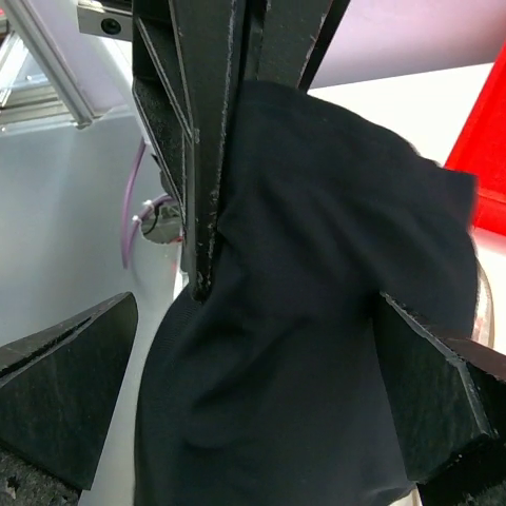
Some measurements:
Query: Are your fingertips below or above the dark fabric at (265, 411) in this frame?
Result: The fingertips appear above the dark fabric at (265, 411) in the frame.
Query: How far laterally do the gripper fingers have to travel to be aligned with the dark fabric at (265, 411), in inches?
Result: Best guess: 0.2 in to the right.
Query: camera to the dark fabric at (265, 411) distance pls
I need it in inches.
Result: Its depth is about 4.9 in.
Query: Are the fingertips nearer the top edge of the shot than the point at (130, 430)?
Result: Yes.
